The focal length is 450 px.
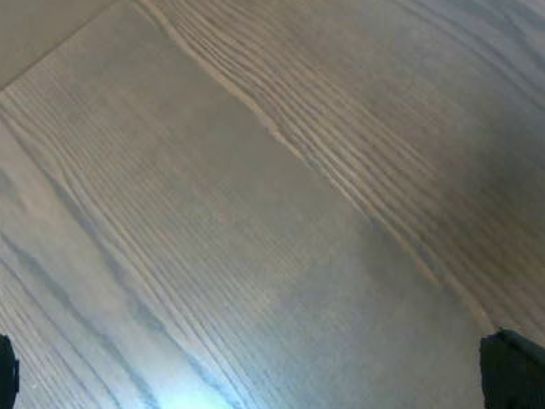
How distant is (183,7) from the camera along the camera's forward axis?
1.592ft

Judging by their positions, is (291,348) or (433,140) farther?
(433,140)

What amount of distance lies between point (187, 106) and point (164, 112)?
0.025 meters

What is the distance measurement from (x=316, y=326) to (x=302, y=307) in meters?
0.019

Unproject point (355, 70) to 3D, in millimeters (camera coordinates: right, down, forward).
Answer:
(83, -134, 441)

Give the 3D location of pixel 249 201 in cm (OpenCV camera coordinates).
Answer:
(-2.2, -0.3, 40.8)

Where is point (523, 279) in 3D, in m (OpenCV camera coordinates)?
(0.207, 0.062, 0.366)

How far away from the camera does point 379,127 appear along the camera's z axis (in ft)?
1.378

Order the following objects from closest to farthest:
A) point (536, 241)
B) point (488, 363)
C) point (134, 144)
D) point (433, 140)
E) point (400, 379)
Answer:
point (488, 363) < point (400, 379) < point (536, 241) < point (433, 140) < point (134, 144)

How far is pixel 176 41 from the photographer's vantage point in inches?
18.57

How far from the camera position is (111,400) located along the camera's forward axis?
367mm

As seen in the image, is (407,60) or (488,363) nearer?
(488,363)

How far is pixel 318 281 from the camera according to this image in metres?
0.381

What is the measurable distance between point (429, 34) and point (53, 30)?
1.309ft

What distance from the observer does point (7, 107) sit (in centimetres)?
46.6

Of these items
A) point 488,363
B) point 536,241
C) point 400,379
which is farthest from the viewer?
point 536,241

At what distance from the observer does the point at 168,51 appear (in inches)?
18.46

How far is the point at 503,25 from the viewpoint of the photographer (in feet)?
1.449

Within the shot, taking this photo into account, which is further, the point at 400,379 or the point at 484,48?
the point at 484,48

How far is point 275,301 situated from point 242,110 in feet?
0.618

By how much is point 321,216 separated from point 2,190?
1.041 feet

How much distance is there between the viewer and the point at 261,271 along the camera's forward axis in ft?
1.272

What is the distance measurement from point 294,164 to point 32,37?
0.315 meters
